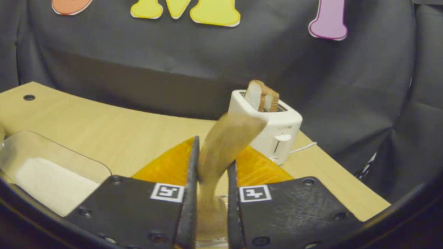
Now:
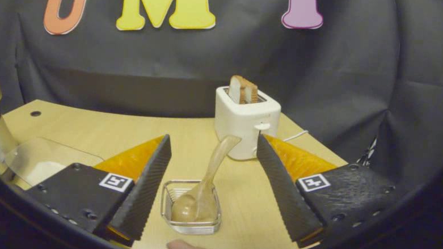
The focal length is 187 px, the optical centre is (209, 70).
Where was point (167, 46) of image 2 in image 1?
[184, 40]
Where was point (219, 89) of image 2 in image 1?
[235, 93]
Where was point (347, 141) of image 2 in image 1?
[348, 156]
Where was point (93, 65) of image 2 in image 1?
[100, 52]
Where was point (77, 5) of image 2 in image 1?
out of view
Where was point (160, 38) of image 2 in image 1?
[177, 30]
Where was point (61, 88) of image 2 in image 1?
[61, 72]
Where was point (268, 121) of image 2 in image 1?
[288, 132]
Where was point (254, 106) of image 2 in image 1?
[274, 116]
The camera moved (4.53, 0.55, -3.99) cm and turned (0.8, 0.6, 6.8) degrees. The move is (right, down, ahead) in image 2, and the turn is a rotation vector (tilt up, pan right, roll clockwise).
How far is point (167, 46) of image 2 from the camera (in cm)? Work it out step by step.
In image 1: (184, 40)
Lens distortion: too large to triangulate
Estimated depth ≈ 59.2 cm
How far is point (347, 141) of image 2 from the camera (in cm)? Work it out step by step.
In image 1: (348, 156)
Lens distortion: too large to triangulate
Estimated depth ≈ 59.1 cm
